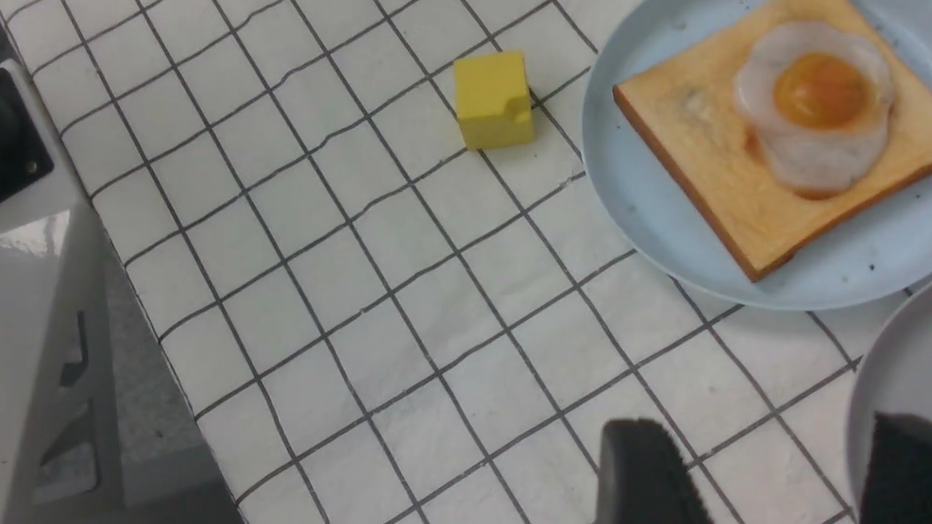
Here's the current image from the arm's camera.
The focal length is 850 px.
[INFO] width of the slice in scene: 11.5 centimetres
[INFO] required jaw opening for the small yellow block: 3.5 centimetres
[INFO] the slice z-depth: 41.7 centimetres
